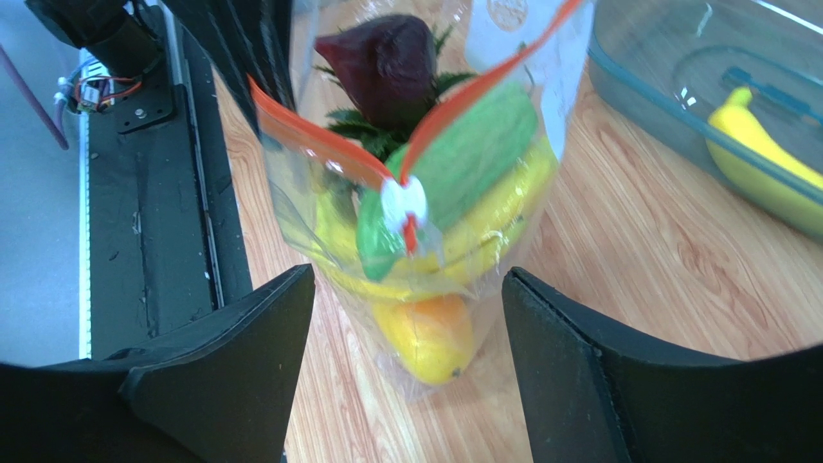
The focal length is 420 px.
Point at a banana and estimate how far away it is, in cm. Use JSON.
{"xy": [744, 127], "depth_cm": 32.6}
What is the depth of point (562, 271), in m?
0.345
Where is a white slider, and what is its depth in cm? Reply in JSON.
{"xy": [404, 204], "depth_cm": 12.1}
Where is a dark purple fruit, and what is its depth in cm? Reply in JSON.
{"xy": [391, 58], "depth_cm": 17.8}
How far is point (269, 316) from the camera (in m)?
0.104
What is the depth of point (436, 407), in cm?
31.9
